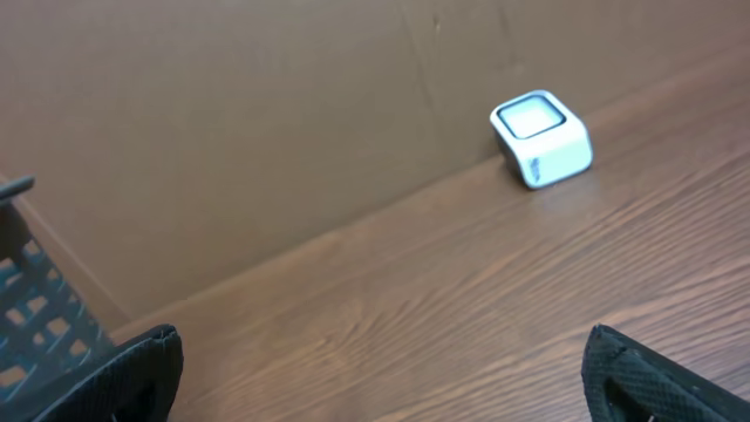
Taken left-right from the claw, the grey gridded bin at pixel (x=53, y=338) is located twenty centimetres left.
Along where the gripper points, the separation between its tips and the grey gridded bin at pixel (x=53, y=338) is eleven centimetres.
